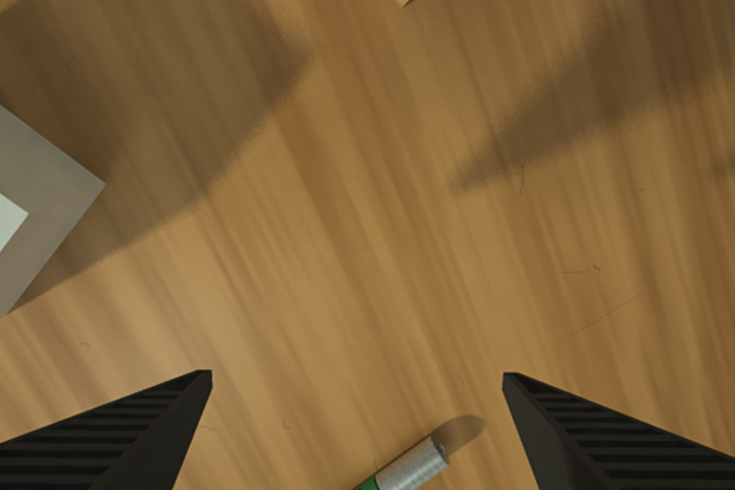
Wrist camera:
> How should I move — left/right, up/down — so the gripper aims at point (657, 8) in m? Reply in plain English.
Translate 0.082 meters right and 0.083 meters up.
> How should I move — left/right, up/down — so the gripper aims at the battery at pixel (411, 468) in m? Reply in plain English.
Translate 0.016 meters right and 0.051 meters down.
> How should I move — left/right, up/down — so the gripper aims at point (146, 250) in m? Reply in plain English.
Translate 0.060 meters left and 0.018 meters up.
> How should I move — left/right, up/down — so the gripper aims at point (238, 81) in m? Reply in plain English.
Translate 0.032 meters left and 0.064 meters up.
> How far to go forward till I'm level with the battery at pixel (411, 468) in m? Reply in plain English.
Roughly 0.041 meters.
